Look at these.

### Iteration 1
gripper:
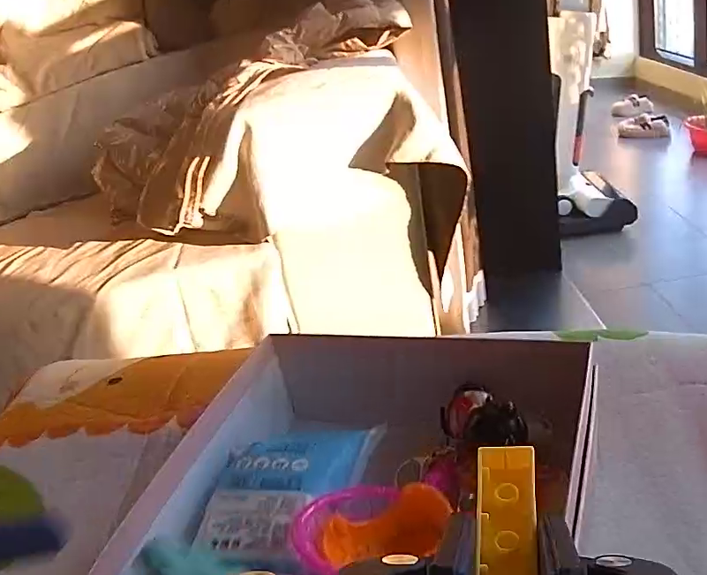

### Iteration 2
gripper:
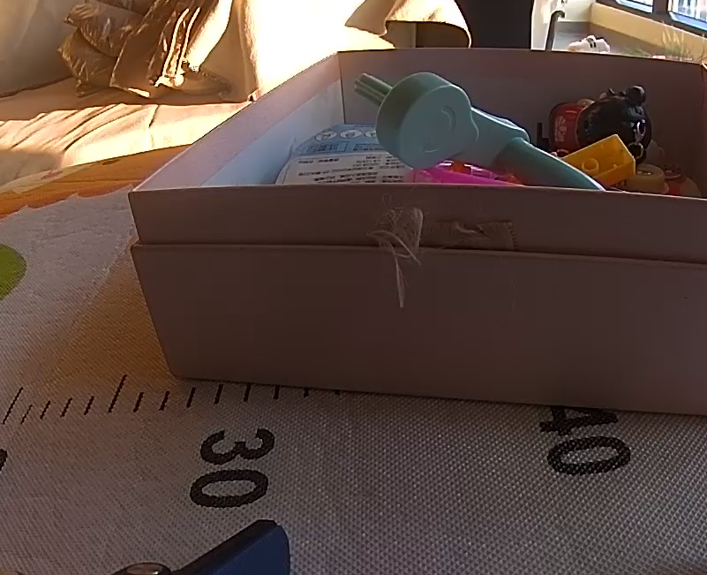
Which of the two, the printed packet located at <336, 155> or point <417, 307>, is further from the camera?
The printed packet located at <336, 155> sits farther back.

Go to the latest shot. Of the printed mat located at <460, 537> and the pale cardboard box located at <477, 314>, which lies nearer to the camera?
Looks like the printed mat.

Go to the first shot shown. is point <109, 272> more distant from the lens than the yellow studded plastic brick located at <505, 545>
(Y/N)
Y

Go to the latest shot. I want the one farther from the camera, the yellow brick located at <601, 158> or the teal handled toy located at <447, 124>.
The yellow brick is farther.

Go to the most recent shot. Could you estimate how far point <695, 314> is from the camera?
Estimated at 154 mm.

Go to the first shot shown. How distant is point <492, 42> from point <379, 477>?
About 1237 mm apart.

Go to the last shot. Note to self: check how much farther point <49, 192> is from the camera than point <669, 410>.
It's 252 mm farther away.

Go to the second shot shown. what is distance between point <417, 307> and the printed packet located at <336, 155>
Around 102 mm.

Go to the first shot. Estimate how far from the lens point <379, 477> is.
Point <379, 477> sits about 330 mm away.

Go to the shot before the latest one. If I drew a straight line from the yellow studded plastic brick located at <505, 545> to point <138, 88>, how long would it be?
Best guess: 1547 mm.

